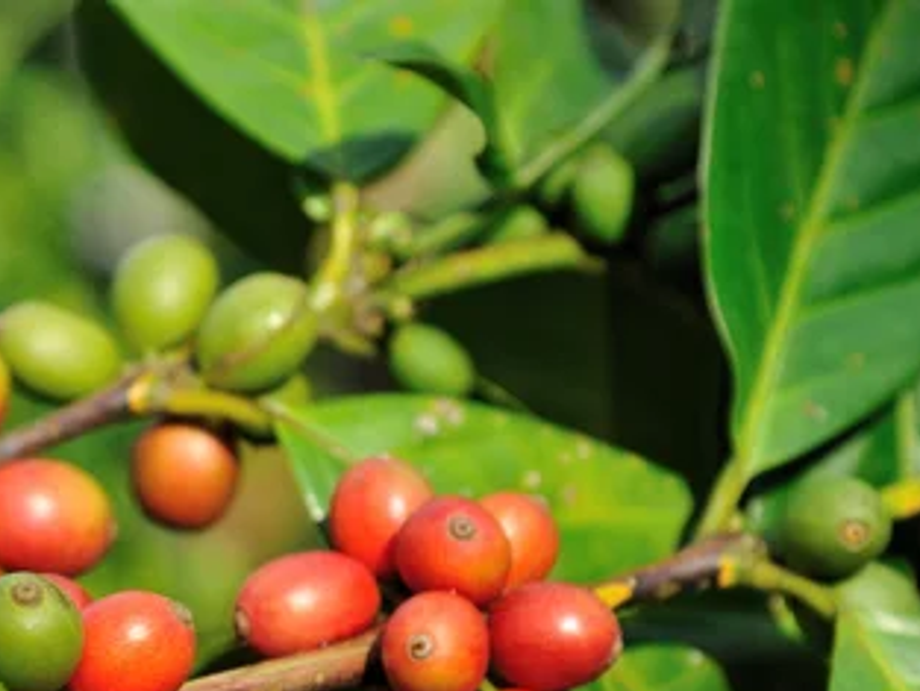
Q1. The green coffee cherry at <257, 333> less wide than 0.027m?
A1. yes

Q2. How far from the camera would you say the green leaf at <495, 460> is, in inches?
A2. around 12.9in

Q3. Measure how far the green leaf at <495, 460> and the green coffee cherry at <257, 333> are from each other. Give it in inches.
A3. around 1.2in

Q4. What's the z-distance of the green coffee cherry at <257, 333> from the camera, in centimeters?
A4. around 32.8cm

